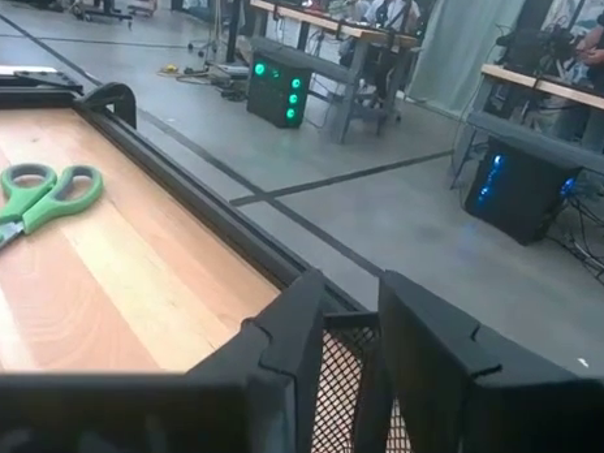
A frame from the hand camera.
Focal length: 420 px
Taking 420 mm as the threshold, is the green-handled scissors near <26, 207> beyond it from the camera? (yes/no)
no
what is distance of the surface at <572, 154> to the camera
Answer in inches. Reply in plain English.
Relative to the camera, the surface at <572, 154> sits at a depth of 87.1 in.
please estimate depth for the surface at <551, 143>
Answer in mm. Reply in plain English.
From where the picture was taken, the surface at <551, 143> is about 2245 mm away.
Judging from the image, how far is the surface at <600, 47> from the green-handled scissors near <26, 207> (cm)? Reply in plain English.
Between the surface at <600, 47> and the green-handled scissors near <26, 207>, the distance is 297.7 cm.
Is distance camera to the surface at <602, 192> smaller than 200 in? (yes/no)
yes
